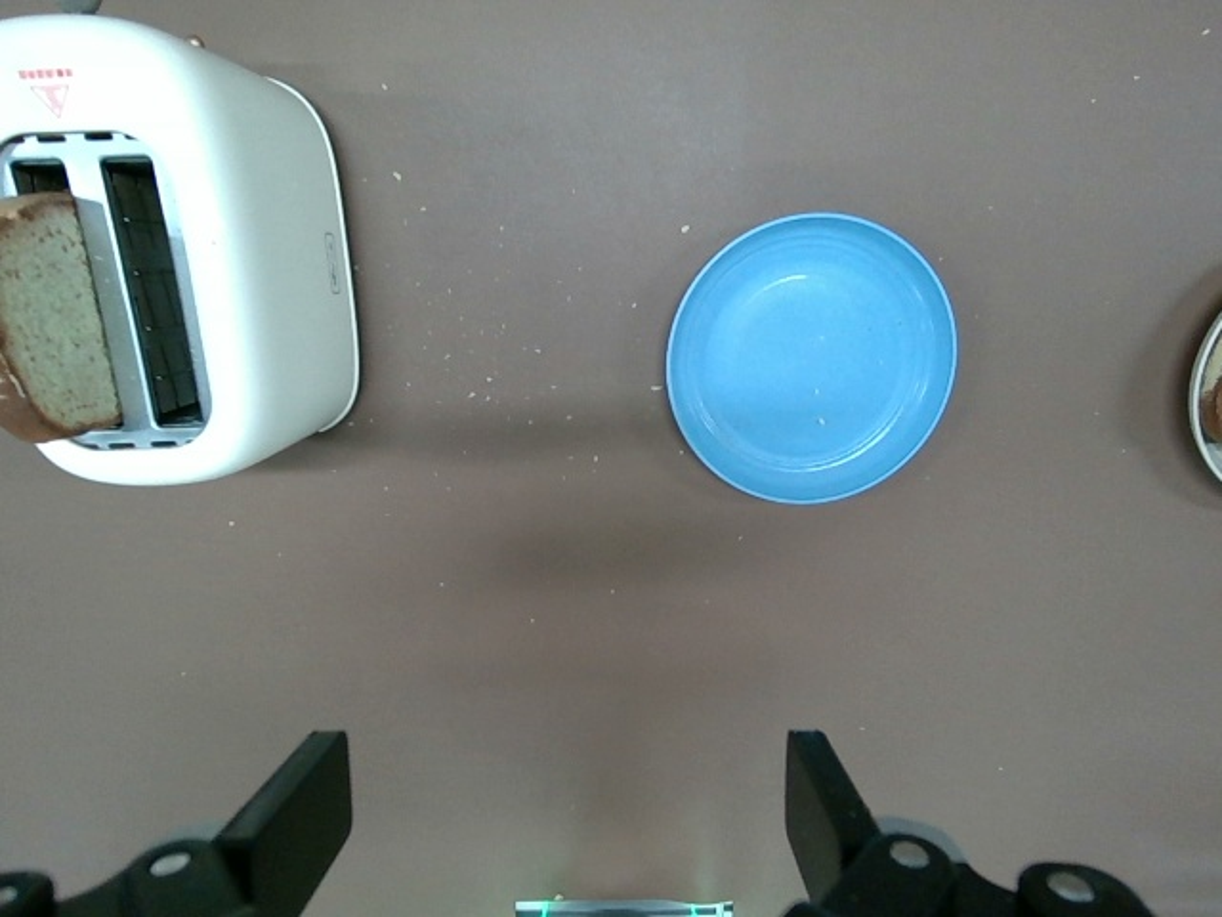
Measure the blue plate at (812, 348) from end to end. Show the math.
Actual span ~ 19.8 cm
Endpoints: (811, 214), (811, 503)
Apparent span = 503 - 214 = 289 px
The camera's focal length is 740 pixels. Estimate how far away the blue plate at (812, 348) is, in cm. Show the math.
Distance from the camera = focal length * actual span / apparent span = 740 * 19.8 / 289 = 50.7 cm
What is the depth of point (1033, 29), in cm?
46.9
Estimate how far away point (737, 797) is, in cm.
62.8
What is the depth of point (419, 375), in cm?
53.0
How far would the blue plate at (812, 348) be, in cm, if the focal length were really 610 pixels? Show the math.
Distance from the camera = focal length * actual span / apparent span = 610 * 19.8 / 289 = 41.8 cm
